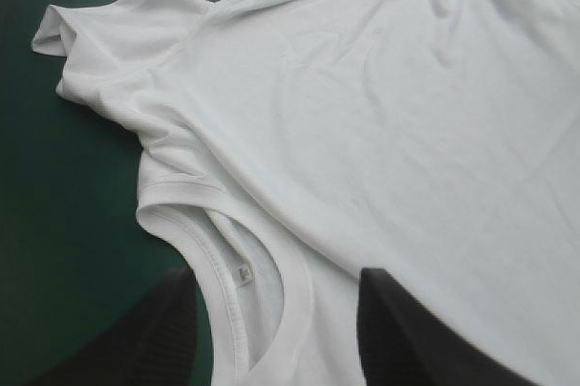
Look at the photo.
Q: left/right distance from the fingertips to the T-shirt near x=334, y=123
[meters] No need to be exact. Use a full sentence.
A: The sideways correction needed to align the end effector with the T-shirt near x=334, y=123 is 0.06 m to the right.
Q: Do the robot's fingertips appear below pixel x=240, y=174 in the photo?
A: Yes.
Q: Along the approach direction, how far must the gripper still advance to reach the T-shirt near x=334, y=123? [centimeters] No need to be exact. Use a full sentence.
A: The forward offset of the T-shirt near x=334, y=123 from the gripper's fingertips along the gripper's axis is 34 cm.
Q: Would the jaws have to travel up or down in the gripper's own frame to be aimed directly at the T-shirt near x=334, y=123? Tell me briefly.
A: Go down.
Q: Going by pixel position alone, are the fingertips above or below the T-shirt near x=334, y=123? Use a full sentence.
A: In the picture, the fingertips are below the T-shirt near x=334, y=123.
